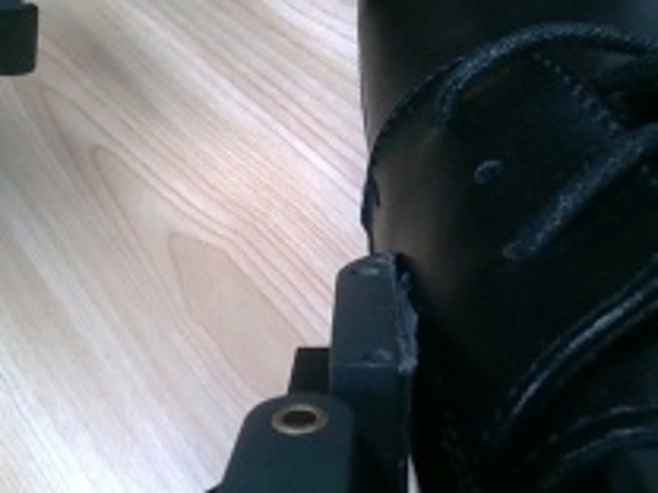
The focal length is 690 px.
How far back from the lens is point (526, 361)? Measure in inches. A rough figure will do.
I'd estimate 3 inches.
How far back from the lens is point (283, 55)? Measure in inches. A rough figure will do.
I'd estimate 10 inches.
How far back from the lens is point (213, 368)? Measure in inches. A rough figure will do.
I'd estimate 9 inches.
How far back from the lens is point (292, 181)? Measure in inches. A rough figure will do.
I'd estimate 9 inches.
